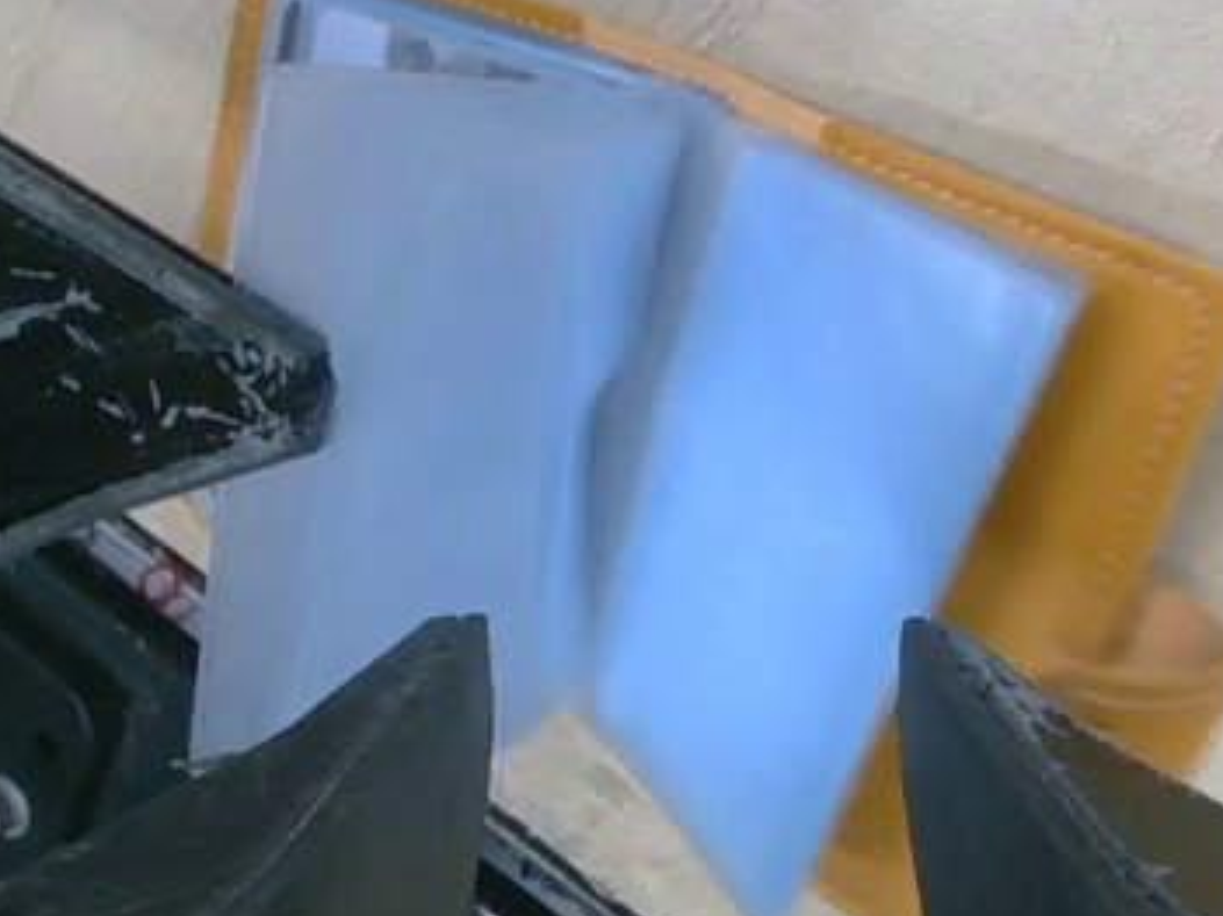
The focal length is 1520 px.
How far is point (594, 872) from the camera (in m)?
0.26
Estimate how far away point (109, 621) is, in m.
0.29
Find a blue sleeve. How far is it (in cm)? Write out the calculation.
Position in the image: (789, 524)
Edges: (504, 742), (702, 96)
Size in pixels = √((702 − 504)² + (742 − 96)²) = 676 px
Real size ≈ 9.5 cm
Distance = focal length × real size ÷ size in pixels = 1520 × 9.5 ÷ 676 = 21.4 cm
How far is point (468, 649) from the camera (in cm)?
13.2
